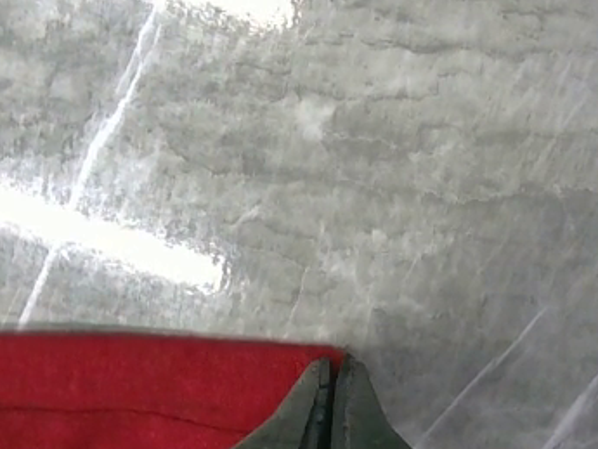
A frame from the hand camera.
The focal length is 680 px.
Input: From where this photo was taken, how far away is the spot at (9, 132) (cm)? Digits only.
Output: 15.2
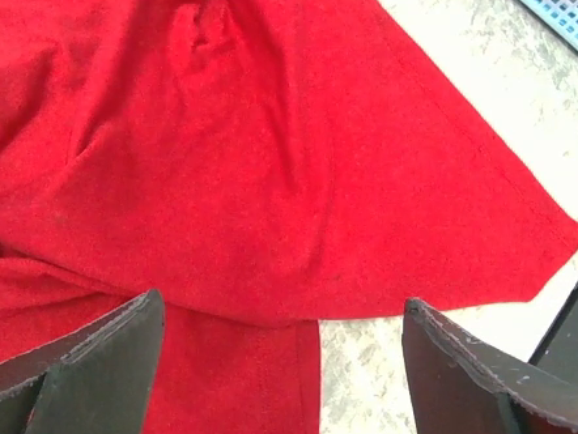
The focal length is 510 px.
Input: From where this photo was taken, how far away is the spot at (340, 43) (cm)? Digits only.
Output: 43.5
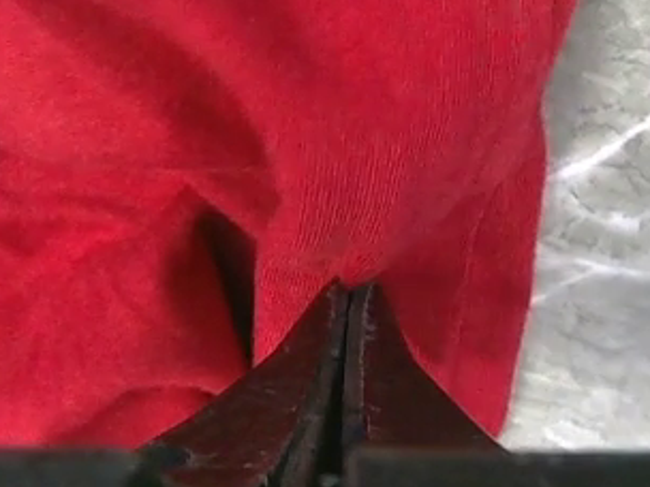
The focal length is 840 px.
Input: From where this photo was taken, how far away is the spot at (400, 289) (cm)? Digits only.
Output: 14.7
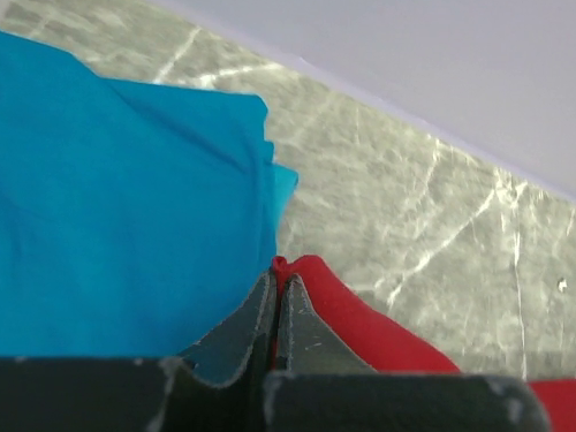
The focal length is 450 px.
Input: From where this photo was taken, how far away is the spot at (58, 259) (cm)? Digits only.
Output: 23.1
